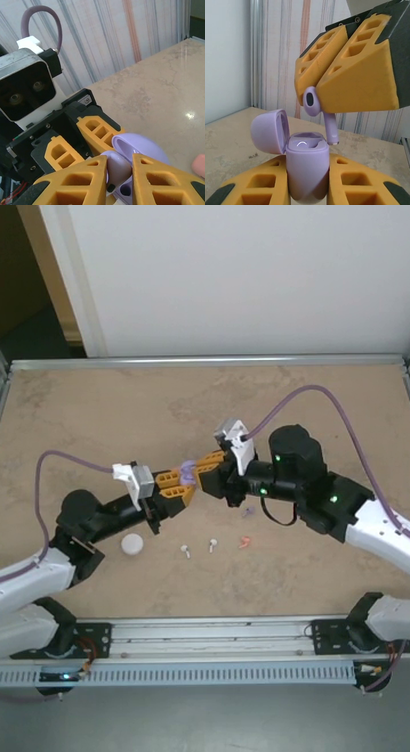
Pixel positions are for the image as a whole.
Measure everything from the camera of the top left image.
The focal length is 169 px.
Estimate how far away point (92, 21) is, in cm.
61.9
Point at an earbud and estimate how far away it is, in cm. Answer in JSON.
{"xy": [119, 166], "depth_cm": 8.7}
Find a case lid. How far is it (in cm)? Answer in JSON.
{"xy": [139, 148], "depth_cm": 10.6}
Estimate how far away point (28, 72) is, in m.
0.114
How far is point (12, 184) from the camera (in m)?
0.427
